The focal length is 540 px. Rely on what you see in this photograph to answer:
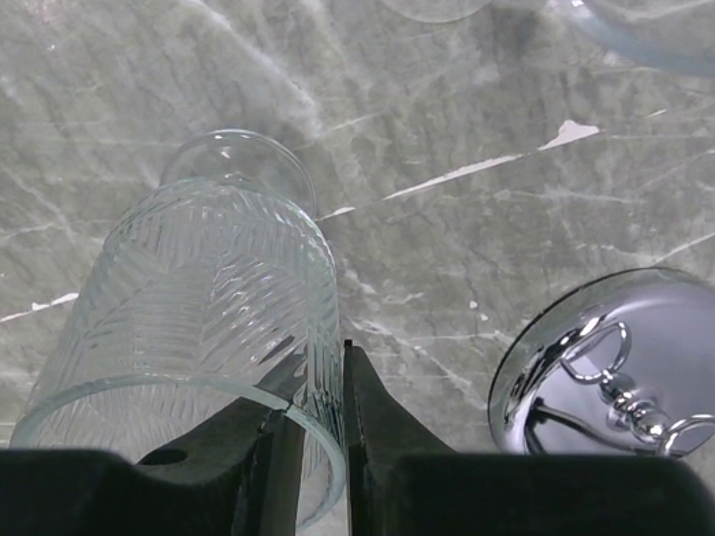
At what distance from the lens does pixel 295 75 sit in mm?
208

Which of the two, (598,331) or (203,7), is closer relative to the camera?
(203,7)

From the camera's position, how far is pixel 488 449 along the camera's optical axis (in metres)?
0.322

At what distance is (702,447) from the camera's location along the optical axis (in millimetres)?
358

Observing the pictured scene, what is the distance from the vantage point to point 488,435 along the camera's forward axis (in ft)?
1.039

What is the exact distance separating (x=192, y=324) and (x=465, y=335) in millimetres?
195

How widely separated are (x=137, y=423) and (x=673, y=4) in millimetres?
251

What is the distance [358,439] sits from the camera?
8.3 cm

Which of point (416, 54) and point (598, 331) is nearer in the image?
point (416, 54)

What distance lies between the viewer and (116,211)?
219 millimetres

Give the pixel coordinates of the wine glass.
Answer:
[204, 305]

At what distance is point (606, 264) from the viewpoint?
27.5cm

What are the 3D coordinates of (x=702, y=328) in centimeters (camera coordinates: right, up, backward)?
(18.3, -3.2, -28.7)

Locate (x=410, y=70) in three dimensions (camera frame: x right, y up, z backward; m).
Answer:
(0.021, 0.078, -0.215)

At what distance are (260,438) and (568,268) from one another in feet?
0.745

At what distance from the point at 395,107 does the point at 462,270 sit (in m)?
0.085

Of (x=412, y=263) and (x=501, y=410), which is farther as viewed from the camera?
(x=501, y=410)

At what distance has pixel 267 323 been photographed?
11.6cm
